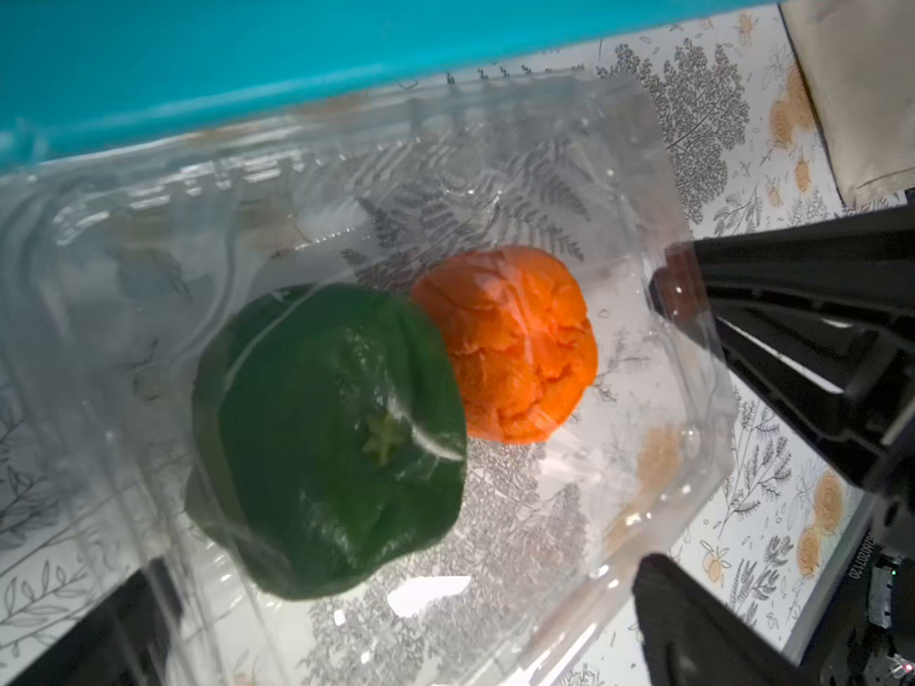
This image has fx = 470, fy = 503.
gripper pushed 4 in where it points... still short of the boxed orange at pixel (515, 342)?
no
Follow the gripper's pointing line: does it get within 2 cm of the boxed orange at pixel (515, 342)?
no
